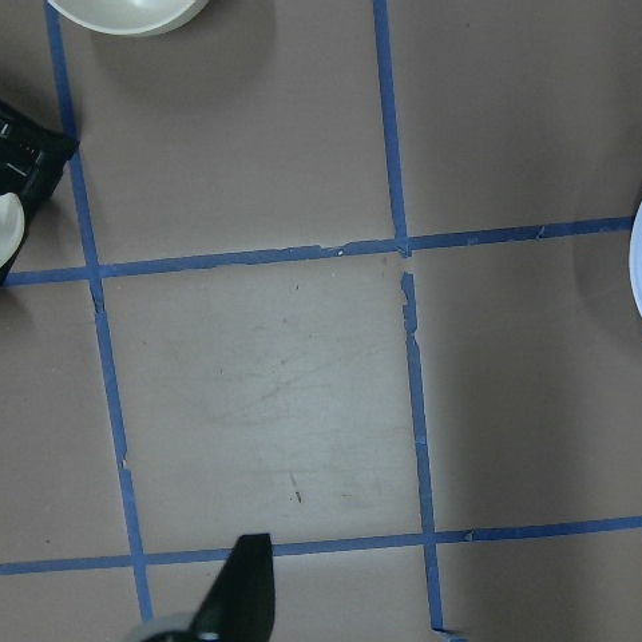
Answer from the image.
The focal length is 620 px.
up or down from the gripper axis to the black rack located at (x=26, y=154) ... up
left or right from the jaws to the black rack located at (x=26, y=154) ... left
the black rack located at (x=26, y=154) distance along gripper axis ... 30 cm
